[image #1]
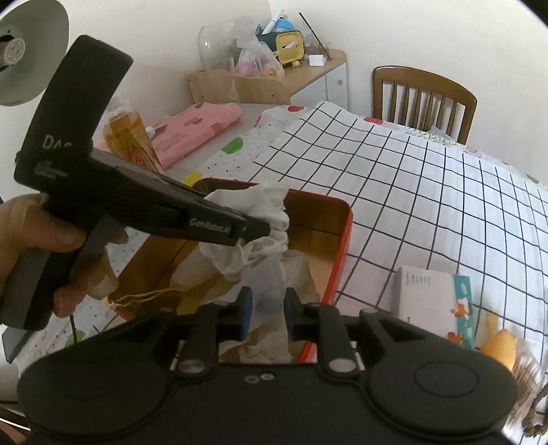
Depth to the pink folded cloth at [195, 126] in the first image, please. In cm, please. 53.5 cm.
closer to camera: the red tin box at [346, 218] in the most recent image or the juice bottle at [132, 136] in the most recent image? The red tin box.
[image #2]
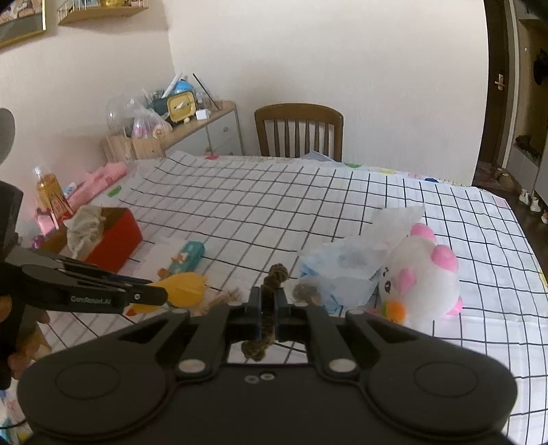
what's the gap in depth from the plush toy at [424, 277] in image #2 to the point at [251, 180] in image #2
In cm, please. 35.1 cm.
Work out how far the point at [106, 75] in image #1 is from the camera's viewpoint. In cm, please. 8.1 cm.
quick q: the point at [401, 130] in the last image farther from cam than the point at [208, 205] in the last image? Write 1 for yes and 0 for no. 1
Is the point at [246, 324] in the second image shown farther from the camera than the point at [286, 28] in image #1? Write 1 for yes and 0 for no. 0
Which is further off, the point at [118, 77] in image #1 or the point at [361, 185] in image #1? The point at [361, 185] in image #1.
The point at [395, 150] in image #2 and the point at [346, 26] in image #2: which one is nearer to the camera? The point at [346, 26] in image #2.
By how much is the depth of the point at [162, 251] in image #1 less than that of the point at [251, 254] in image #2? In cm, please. 10.8 cm.
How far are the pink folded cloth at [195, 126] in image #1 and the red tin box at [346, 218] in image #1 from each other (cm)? 44.9 cm.
